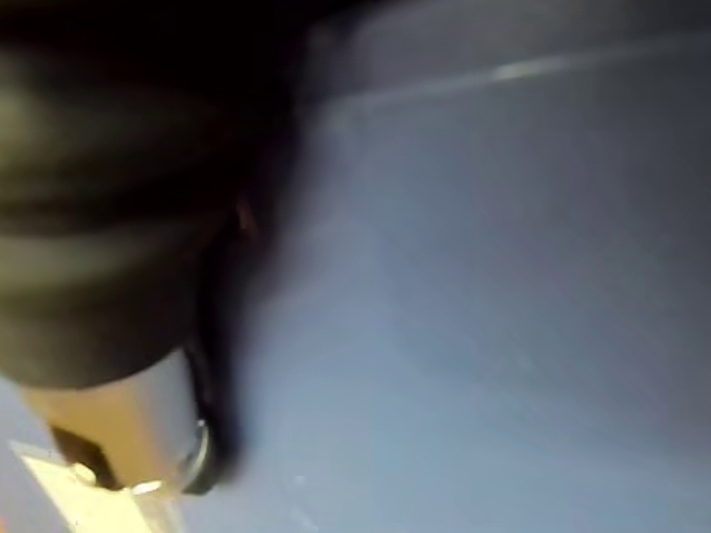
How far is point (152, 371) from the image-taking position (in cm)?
10.4

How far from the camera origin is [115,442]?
103 millimetres

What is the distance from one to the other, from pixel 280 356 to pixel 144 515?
0.12 metres

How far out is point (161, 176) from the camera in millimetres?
63

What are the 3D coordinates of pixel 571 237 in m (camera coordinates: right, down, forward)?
(0.040, -0.005, 0.087)

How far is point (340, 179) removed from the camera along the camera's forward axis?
8.1 centimetres

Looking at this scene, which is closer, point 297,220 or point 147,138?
point 147,138

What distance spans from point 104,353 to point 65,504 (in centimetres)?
15.9

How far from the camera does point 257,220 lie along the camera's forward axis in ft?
0.28

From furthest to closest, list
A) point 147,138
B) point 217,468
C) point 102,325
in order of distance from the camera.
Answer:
point 217,468 → point 102,325 → point 147,138

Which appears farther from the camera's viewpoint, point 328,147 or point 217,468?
point 217,468

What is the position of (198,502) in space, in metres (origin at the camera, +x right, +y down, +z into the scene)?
(-0.065, 0.098, 0.185)

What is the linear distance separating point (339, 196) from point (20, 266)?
4.8cm

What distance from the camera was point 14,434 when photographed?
17.3cm

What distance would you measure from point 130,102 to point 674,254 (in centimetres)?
8.6

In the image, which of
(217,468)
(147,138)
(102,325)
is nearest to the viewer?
(147,138)

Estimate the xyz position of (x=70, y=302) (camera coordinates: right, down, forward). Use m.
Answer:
(-0.042, 0.005, 0.069)

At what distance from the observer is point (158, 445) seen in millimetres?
110

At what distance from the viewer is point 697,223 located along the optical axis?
0.260 feet

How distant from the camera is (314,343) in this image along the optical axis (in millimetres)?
118

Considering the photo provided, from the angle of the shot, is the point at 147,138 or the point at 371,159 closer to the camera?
the point at 147,138

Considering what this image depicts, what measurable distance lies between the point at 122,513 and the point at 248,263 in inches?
5.81

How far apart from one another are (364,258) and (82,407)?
0.07 metres
